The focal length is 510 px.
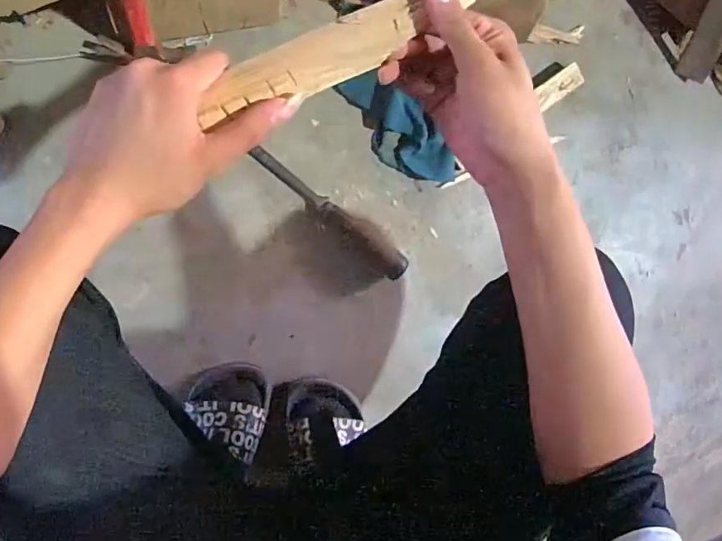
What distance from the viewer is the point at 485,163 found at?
11.66 inches

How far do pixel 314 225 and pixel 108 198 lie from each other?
42.7cm

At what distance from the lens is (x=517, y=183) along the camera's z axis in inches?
11.30

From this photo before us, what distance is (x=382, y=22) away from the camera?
265 mm

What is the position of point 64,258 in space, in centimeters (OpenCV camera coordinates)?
(-16.1, -0.4, 24.7)

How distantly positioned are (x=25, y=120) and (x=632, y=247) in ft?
3.179

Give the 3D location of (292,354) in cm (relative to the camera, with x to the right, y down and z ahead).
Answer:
(-9.2, 11.6, 69.9)

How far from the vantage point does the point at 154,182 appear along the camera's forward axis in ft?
0.843

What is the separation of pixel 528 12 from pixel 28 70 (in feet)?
2.245

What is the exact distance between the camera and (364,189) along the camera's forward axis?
2.228 ft

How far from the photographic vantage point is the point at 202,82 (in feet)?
0.845

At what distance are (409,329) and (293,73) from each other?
50.1 cm

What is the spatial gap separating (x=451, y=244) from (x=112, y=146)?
0.535m

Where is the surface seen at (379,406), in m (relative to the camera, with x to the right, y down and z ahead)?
(0.032, 0.194, 0.720)

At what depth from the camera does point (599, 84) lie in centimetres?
72.4

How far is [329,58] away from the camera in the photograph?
271mm

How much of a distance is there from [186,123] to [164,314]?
456 millimetres

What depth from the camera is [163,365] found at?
0.664 metres
